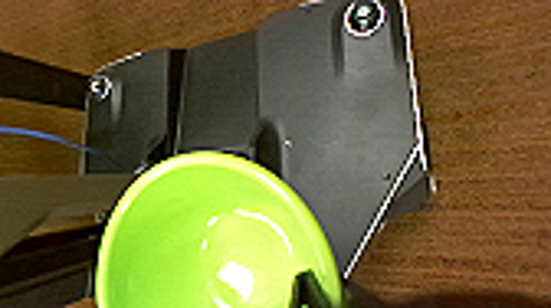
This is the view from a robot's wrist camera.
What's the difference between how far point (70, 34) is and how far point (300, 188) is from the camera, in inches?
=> 23.6 in
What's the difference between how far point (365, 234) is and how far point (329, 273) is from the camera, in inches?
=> 10.2 in
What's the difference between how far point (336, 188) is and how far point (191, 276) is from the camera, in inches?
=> 9.7 in
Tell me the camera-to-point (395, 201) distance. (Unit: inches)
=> 16.9 in
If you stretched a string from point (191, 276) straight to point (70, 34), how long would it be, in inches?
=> 47.0 in
